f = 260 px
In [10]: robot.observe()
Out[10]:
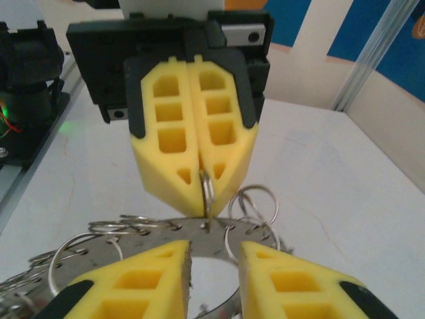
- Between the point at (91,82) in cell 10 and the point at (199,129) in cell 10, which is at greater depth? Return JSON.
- {"result": "point at (91,82) in cell 10"}
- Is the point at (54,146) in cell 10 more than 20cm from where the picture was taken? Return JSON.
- {"result": true}
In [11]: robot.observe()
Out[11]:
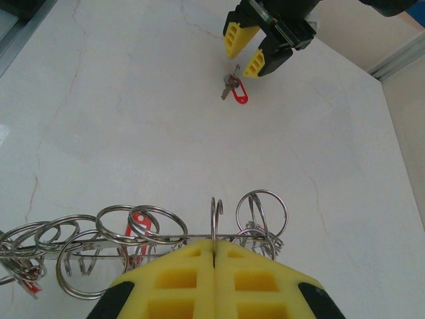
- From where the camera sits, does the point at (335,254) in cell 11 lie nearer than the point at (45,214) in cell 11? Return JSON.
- {"result": false}
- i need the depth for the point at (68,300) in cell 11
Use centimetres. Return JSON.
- {"result_cm": 20.2}
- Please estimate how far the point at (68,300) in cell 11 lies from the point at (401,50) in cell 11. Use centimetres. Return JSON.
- {"result_cm": 88.3}
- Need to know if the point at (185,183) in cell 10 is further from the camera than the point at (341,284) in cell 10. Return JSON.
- {"result": true}
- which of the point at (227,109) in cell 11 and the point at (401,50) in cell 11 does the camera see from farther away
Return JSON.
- {"result": "point at (401,50) in cell 11"}
